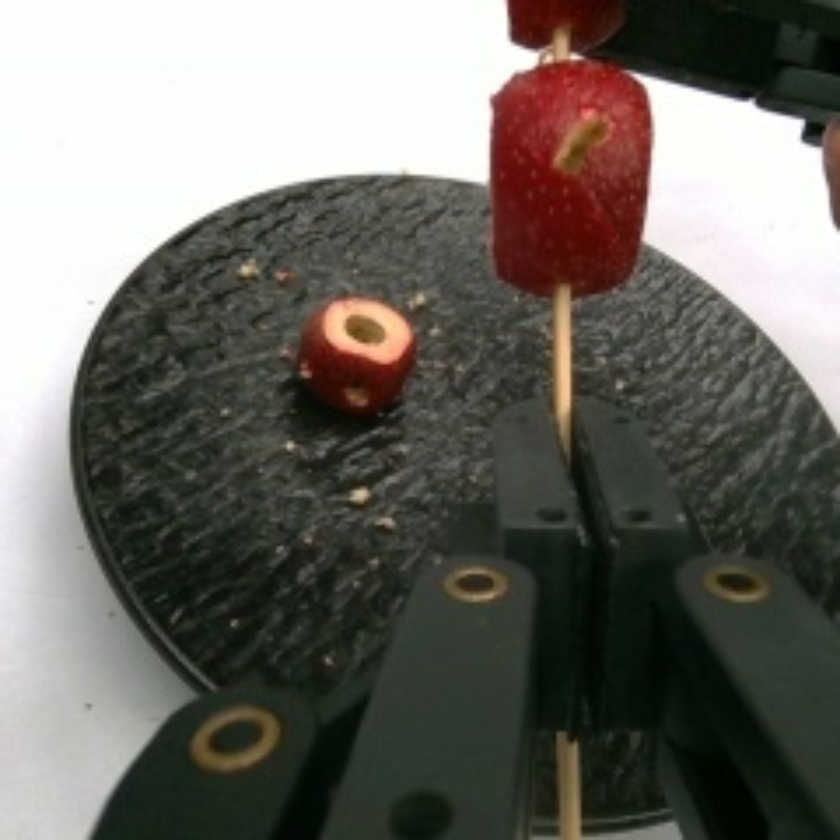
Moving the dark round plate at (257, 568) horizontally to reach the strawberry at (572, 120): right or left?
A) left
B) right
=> B
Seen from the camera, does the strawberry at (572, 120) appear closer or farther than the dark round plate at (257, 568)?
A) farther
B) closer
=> B
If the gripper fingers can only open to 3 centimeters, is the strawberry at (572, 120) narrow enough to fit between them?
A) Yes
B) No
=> A
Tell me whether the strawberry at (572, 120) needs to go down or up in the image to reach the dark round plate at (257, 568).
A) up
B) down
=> B
